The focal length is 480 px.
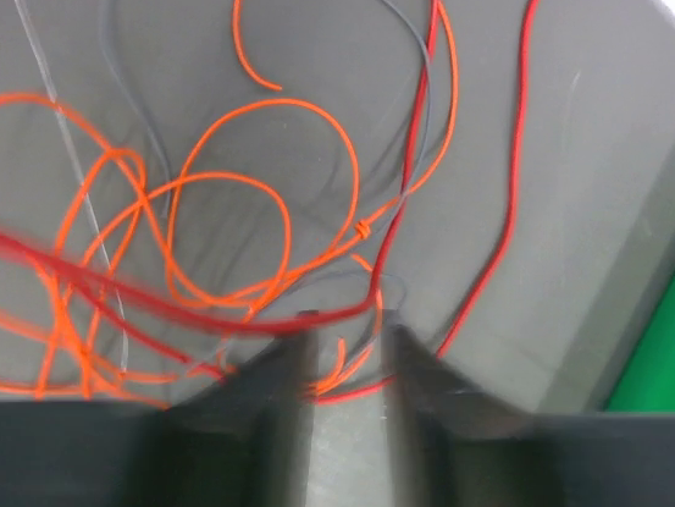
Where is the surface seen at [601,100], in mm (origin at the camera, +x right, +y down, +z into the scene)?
(126, -73, 226)

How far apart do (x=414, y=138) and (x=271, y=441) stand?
0.16 m

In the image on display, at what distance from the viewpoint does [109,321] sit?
178 mm

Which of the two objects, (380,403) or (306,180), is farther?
(380,403)

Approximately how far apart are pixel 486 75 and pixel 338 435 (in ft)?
0.56

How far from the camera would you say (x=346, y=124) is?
193 millimetres

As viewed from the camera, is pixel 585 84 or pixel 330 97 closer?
pixel 330 97

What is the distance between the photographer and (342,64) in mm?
190

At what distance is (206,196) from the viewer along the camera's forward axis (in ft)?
0.60

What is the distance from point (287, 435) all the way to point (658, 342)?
0.778 feet

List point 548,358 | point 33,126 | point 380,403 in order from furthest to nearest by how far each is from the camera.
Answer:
point 548,358
point 380,403
point 33,126

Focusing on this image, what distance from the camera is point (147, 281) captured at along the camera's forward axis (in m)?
0.18

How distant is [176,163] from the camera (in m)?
0.18

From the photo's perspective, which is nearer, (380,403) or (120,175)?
(120,175)

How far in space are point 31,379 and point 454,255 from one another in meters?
0.18

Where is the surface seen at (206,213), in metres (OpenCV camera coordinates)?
(-0.050, -0.015, 0.183)

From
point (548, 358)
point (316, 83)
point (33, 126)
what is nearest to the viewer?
point (33, 126)

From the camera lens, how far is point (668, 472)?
1.19 inches

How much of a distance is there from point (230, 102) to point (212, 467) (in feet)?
0.51

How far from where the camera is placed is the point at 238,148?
0.601 ft

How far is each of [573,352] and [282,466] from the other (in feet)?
0.69

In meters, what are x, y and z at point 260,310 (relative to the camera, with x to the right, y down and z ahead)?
(-0.031, 0.023, 0.193)

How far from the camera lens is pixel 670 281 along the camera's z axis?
9.94 inches
